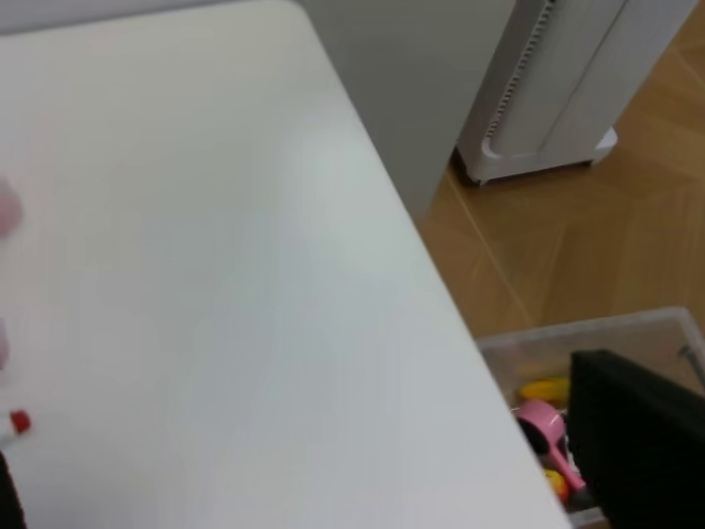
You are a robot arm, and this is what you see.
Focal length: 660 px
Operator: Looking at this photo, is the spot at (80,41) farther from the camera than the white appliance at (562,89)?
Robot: No.
